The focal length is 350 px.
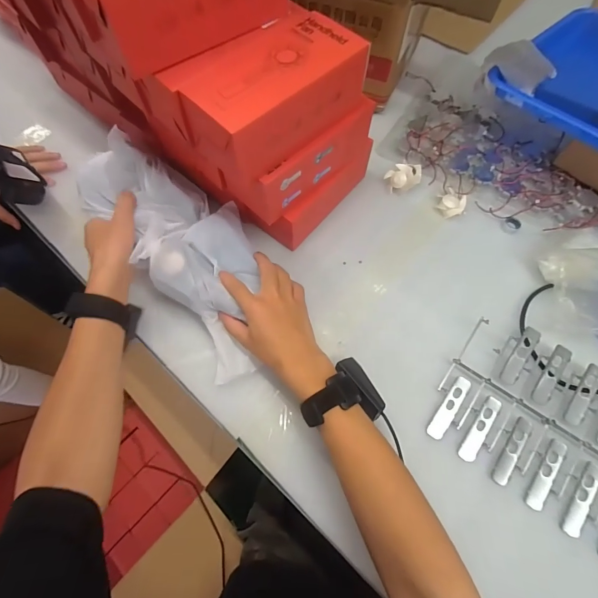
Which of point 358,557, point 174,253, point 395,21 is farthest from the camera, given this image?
point 395,21

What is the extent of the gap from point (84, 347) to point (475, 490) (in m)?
0.433

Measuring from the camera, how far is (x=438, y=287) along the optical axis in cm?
48.8

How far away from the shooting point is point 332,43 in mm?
351

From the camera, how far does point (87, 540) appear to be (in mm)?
290

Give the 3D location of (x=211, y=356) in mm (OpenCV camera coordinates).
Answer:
(-111, 72, 444)

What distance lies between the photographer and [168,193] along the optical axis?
48.6 cm

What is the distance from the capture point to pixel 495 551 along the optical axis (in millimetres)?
372

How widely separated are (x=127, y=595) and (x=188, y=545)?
0.379 ft

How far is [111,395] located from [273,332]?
173mm

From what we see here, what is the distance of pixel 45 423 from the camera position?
0.311 m

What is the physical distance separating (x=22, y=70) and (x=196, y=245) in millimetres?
611

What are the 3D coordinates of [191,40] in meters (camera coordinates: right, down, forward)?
(-0.103, -0.248, 0.326)

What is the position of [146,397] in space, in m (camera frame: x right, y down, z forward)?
(-0.307, 0.197, 0.706)

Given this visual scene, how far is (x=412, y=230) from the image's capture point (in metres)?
0.528

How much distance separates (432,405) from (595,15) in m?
0.639

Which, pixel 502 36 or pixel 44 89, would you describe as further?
pixel 502 36

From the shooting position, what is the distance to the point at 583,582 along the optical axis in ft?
1.188

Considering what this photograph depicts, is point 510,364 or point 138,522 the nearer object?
point 510,364

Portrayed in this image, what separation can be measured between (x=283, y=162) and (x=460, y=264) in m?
0.289

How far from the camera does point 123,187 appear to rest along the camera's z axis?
0.450m

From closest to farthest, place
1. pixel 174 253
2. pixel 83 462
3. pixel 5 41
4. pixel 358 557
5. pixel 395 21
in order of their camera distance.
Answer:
pixel 83 462, pixel 358 557, pixel 174 253, pixel 395 21, pixel 5 41

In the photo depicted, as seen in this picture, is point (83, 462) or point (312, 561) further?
point (312, 561)
